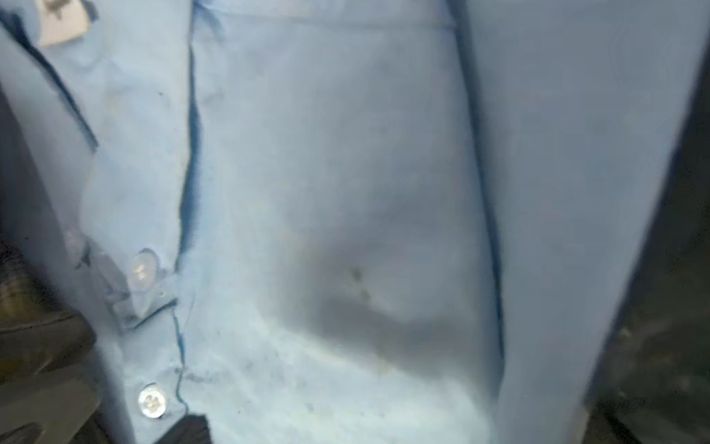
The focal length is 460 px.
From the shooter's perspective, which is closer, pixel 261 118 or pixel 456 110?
pixel 456 110

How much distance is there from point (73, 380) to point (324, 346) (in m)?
0.091

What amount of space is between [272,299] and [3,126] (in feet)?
0.540

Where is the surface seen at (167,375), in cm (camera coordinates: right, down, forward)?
(-6.6, 5.0, 17.1)

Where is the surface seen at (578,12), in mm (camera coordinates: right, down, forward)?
(40, -35, 78)

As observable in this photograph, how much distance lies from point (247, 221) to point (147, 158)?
0.040 meters

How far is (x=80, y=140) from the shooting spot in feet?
0.545

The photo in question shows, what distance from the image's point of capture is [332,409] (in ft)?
0.436

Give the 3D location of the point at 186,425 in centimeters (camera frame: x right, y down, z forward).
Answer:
(-3.2, 3.6, 9.3)

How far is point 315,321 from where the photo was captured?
127 mm

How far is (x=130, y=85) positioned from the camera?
0.139m

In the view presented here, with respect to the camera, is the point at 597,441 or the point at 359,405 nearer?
the point at 597,441

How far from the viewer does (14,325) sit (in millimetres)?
167

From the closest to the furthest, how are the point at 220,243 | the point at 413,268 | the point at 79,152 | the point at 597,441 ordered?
the point at 597,441 → the point at 413,268 → the point at 220,243 → the point at 79,152

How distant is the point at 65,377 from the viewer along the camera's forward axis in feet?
0.524

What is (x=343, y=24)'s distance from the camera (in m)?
0.097

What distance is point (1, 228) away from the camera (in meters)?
0.220

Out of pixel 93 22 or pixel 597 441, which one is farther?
pixel 93 22

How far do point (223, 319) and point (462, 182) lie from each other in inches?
3.46

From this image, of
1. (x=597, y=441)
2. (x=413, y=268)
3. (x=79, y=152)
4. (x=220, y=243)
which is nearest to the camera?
(x=597, y=441)

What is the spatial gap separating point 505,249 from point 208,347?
101mm

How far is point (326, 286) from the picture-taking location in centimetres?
12.2

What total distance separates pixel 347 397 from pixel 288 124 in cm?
7.0
